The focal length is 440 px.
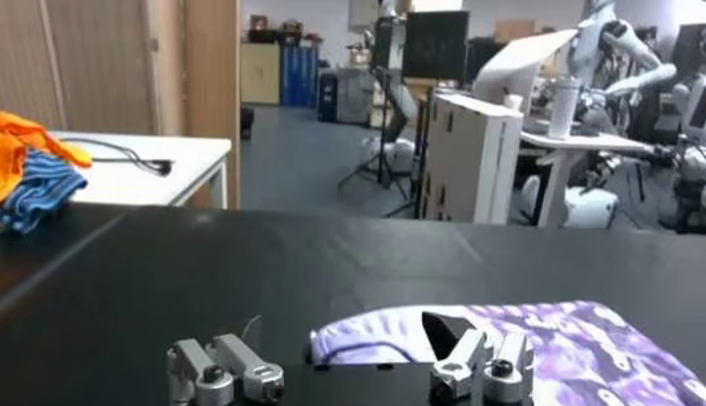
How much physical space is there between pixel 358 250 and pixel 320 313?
0.16 m

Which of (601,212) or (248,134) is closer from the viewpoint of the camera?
(601,212)

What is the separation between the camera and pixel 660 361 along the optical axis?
343mm

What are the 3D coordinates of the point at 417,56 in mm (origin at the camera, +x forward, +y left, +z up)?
(2276, -324, 744)

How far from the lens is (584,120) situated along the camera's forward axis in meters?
2.61

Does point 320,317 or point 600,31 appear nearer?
point 320,317

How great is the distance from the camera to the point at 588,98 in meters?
2.58

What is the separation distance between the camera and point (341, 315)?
0.45m

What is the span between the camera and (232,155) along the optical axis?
6.924 feet

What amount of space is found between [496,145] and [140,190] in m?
1.04

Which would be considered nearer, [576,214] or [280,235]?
[280,235]

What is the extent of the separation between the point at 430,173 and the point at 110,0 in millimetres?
1514

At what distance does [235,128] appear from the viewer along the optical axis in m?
2.07

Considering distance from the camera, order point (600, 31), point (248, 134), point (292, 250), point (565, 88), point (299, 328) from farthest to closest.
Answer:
point (248, 134) → point (600, 31) → point (565, 88) → point (292, 250) → point (299, 328)

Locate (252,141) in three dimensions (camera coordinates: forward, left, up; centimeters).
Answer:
(496.7, 115.4, 70.1)

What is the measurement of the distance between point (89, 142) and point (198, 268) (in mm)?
824

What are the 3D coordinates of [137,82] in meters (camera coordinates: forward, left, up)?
(1.809, 0.915, 0.507)

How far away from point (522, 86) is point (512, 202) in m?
1.18

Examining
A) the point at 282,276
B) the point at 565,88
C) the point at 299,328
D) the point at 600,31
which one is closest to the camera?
the point at 299,328

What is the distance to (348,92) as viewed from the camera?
20.754 feet

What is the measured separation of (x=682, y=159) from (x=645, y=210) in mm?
1993

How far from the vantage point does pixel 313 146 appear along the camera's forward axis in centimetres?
490.6

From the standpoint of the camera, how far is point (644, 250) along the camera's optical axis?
66.6 centimetres
